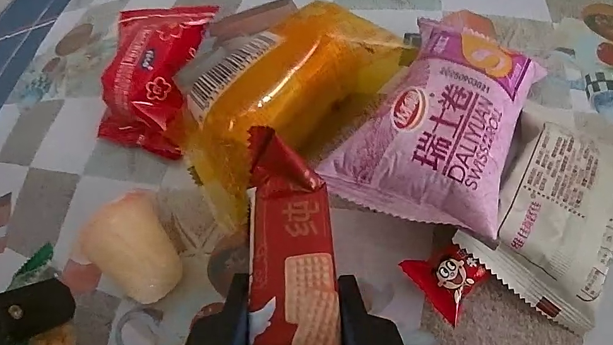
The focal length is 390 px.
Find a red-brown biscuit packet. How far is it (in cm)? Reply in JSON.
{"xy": [292, 243], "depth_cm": 11.3}
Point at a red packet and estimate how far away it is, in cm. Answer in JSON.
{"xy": [150, 79], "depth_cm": 18.2}
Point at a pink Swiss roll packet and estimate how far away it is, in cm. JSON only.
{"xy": [440, 142], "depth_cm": 11.7}
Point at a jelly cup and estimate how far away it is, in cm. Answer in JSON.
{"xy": [131, 243], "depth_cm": 14.8}
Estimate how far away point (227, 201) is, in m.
0.155
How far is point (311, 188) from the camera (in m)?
0.123
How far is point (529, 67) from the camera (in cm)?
13.8
